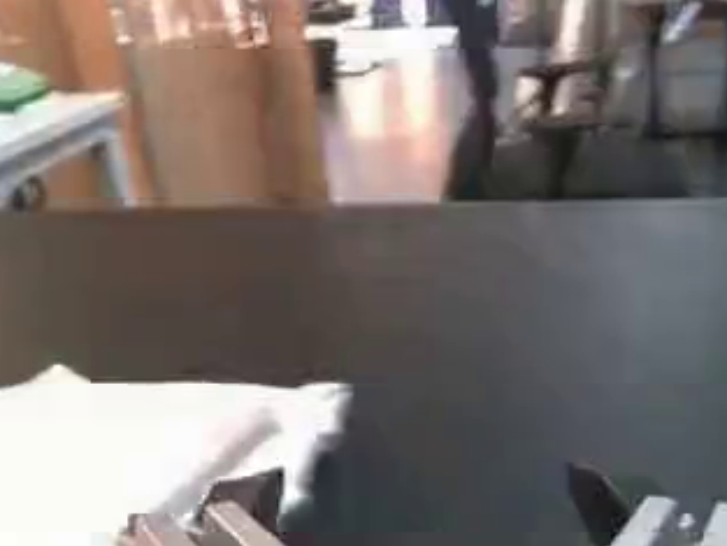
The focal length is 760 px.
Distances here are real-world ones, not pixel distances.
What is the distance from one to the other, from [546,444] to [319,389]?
0.390 feet

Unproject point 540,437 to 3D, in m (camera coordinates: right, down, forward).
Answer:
(0.083, 0.077, 0.350)

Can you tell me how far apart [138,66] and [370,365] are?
6.907 feet

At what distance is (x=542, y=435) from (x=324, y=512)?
109 mm

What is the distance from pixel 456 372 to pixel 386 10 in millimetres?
5261

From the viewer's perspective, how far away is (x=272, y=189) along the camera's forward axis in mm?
2826

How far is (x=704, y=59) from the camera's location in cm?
388.0

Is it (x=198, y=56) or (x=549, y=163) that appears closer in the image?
(x=549, y=163)

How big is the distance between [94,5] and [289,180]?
31.58 inches

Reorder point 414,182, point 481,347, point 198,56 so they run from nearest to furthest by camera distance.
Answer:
1. point 481,347
2. point 198,56
3. point 414,182

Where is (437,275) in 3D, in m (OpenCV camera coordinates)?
(0.052, 0.002, 0.523)

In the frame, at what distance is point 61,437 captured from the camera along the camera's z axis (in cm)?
36.8

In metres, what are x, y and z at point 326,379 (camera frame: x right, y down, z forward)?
(-0.020, 0.059, 0.416)

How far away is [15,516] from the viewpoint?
314mm

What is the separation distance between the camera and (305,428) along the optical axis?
0.360 metres

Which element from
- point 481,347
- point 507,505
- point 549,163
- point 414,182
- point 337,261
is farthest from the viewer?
point 414,182

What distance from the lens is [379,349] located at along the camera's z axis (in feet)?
1.447

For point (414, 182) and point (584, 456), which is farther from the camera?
point (414, 182)

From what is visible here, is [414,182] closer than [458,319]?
No

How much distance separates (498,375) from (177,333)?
0.680 feet

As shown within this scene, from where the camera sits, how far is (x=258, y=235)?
624mm

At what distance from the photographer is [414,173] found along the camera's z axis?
11.496 feet

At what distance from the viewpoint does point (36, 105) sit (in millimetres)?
1274
